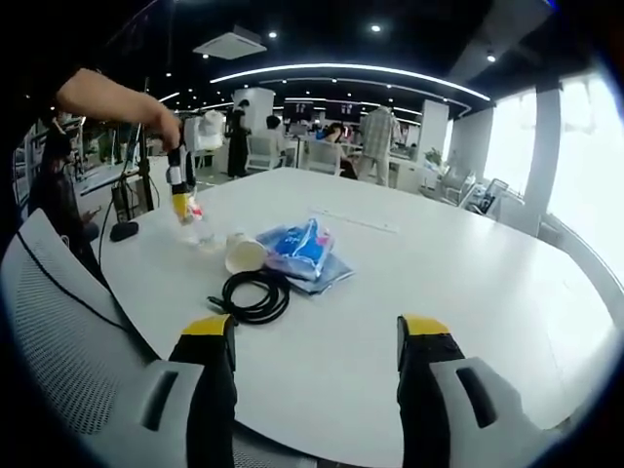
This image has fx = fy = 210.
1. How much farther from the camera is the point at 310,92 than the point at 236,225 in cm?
460.9 cm
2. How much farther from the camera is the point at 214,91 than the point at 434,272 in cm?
427.9 cm
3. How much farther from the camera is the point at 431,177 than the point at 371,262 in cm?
230.5 cm
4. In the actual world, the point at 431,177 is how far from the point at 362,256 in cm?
296.2 cm
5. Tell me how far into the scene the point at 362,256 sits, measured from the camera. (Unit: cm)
44.8 cm
